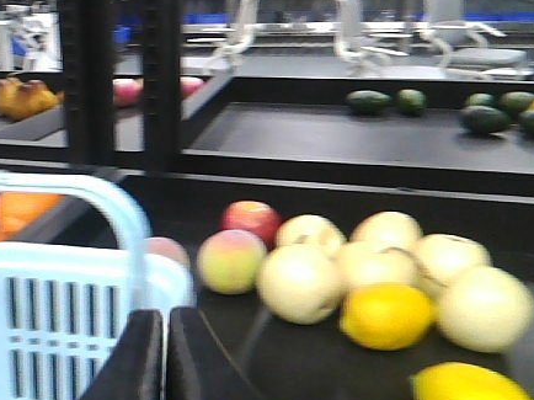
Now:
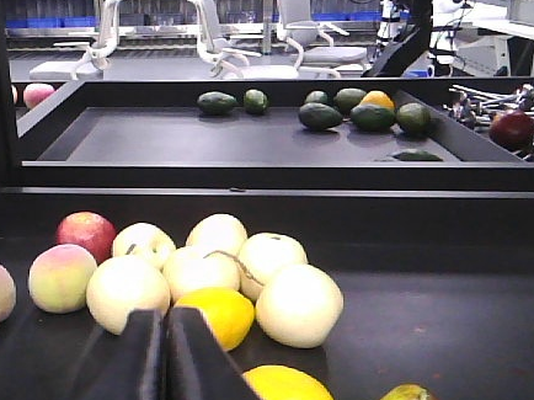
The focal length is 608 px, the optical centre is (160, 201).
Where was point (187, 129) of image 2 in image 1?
[338, 127]
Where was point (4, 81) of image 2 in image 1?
[177, 73]
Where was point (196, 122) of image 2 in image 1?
[346, 120]
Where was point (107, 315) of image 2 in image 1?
[281, 300]
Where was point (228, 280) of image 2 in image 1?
[405, 277]
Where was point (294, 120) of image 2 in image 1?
[452, 122]
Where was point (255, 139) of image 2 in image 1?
[412, 140]
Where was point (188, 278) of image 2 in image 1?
[364, 272]
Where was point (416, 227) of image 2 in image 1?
out of view
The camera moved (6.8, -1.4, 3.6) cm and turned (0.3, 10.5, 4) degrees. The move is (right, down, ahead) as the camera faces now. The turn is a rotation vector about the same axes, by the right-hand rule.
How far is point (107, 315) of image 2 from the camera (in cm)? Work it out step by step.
Match in image 1: (281, 300)
Lens distortion: small
Without the rotation = (281, 300) rotated by (-0.3, -10.5, -4) degrees = (175, 297)
Disparity in x = 175 - 107 = 68 px
Pixels from centre = 175 - 160 = 15 px
Depth = (focal length * move right - pixels from centre * move ahead) / disparity = (608 * 6.8 - 15 * 3.6) / 68 = (4134.4 - 54) / 68 = 4080.4 / 68 = 60.0 cm
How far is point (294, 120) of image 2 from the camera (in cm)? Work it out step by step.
Match in image 1: (452, 122)
Lens distortion: small
Without the rotation = (452, 122) rotated by (-0.3, -10.5, -4) degrees = (319, 115)
Disparity in x = 319 - 294 = 25 px
Pixels from centre = 319 - 160 = 159 px
Depth = (focal length * move right - pixels from centre * move ahead) / disparity = (608 * 6.8 - 159 * 3.6) / 25 = (4134.4 - 572.4) / 25 = 3562 / 25 = 142.5 cm
